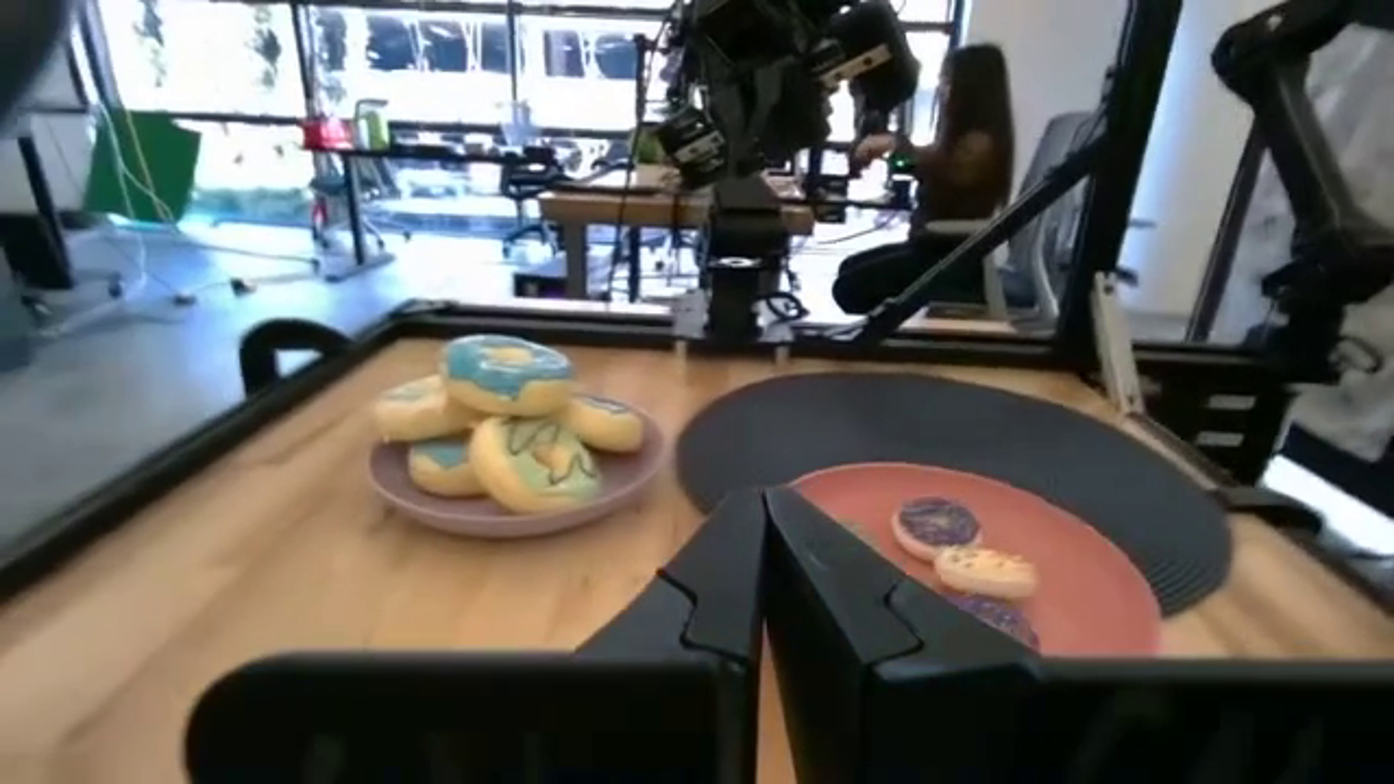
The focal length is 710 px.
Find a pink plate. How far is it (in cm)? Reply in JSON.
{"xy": [1092, 608], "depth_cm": 35.3}
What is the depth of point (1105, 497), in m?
0.49
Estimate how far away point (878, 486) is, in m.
0.44
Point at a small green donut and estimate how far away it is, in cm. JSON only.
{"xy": [534, 464], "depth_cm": 40.4}
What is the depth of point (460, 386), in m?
0.42
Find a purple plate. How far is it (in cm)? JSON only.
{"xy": [458, 515], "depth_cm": 39.5}
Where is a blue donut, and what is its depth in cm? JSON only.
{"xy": [510, 380], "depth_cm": 41.7}
